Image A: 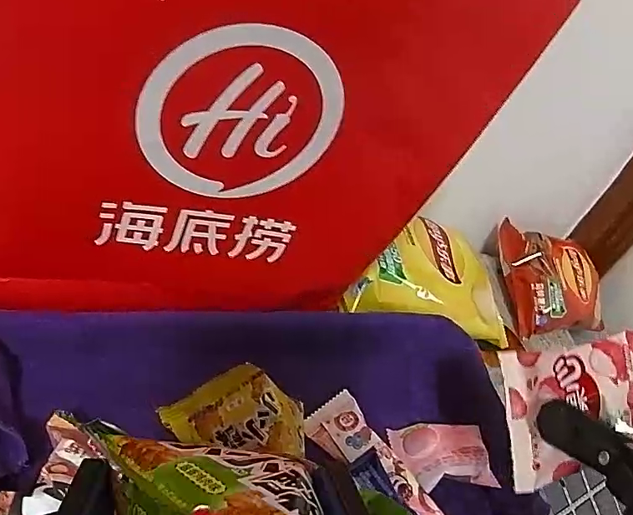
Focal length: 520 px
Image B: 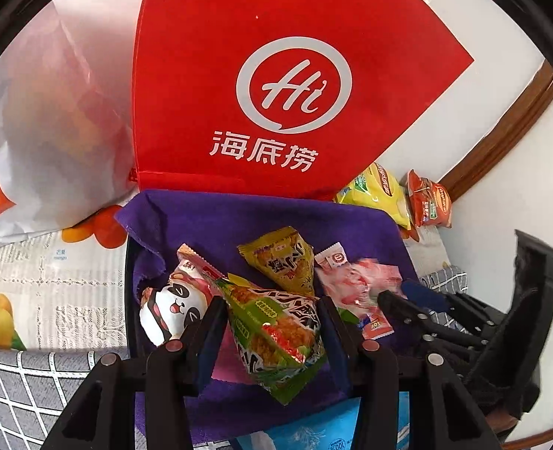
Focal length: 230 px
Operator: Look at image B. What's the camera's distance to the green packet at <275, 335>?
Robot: 9.1 cm
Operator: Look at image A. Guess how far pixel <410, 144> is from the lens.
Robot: 23.3 cm
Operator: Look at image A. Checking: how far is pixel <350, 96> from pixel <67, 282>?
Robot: 15.8 cm
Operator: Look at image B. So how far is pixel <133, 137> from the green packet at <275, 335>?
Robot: 17.1 cm
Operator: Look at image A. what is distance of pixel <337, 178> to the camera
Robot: 23.8 cm
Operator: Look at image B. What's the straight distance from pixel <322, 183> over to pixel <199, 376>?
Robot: 21.4 cm
